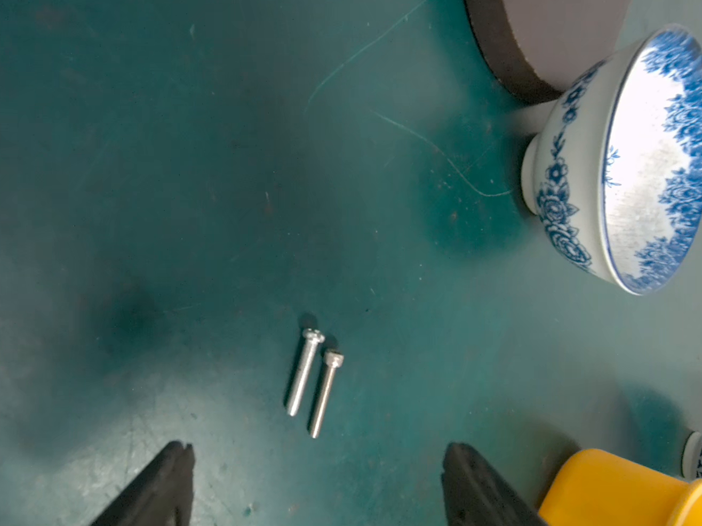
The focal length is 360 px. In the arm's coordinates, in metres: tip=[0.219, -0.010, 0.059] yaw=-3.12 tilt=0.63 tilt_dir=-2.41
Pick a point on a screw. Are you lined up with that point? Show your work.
Screw: pixel (312, 335)
Where the gripper would land, going straight down: (258, 393)
Gap right in the image ≈ 0.021 m
Gap up in the image ≈ 0.020 m
Image right, in the arm's axes = (cos(yaw), sin(yaw)) = (cos(-3.12), sin(-3.12)) = (-1.000, -0.022)
Image up, in the arm's axes = (-sin(yaw), cos(yaw)) = (0.022, -1.000)
Move = gap right × image right + gap up × image up = 0.021 × (-1.000, -0.022) + 0.020 × (0.022, -1.000) = (-0.021, -0.020) m
Goal = tip + move = (0.219, -0.010) + (-0.021, -0.020) = (0.198, -0.030) m
Length of the move = √((-0.021)² + (-0.020)²) = 0.029 m
Lined up (within 0.02 m)? 0.029 ≥ 0.02, so no
